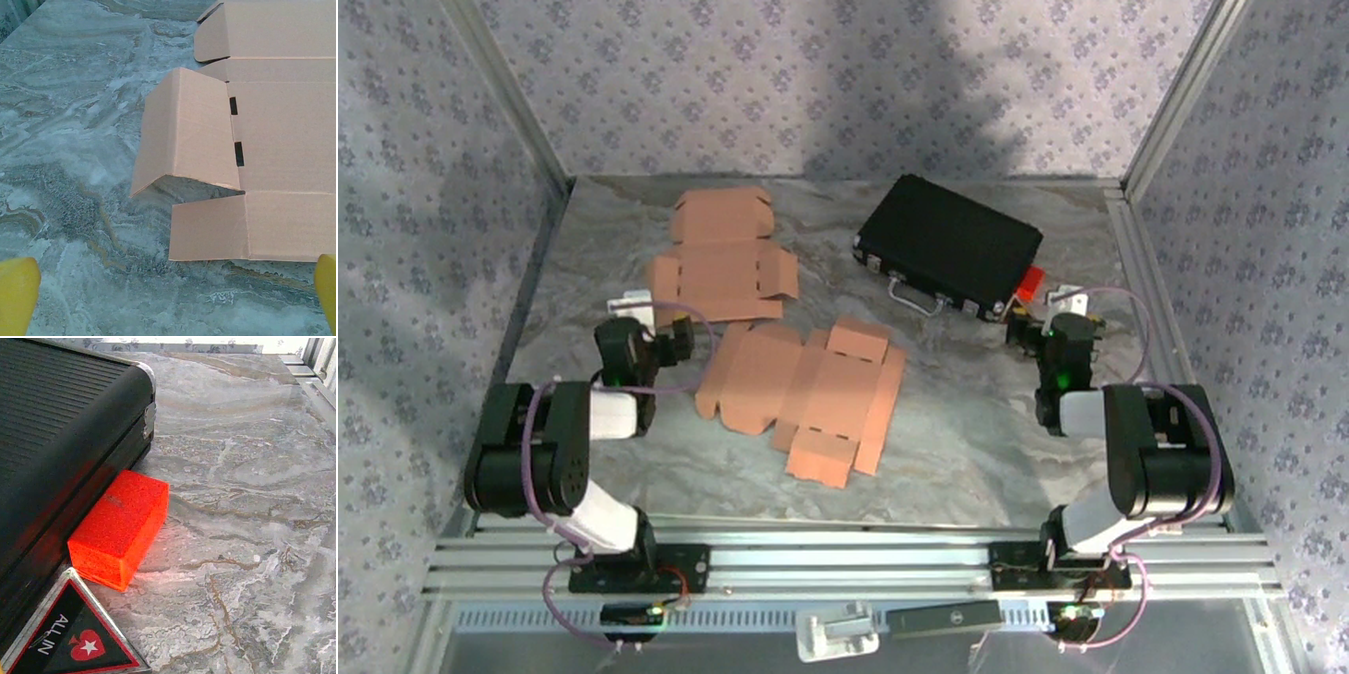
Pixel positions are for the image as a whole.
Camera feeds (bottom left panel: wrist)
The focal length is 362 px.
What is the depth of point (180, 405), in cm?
31.8
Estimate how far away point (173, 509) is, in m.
0.232
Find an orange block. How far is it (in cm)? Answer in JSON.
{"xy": [118, 529], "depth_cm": 17.7}
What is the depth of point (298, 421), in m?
0.317
